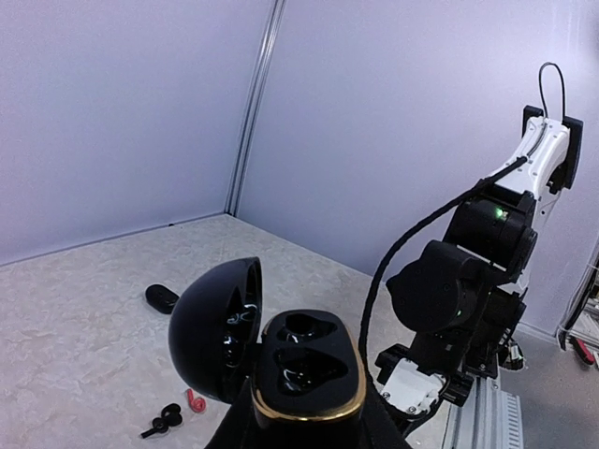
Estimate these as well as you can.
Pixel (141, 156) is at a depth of 26.7 in.
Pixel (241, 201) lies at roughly 40.8 in from the camera.
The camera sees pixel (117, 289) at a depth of 18.9 in.
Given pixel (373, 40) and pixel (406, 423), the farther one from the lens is pixel (373, 40).
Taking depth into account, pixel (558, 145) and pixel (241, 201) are 35.0 in apart.
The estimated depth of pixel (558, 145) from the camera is 11.7 in.
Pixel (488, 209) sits 10.9 in from the camera.
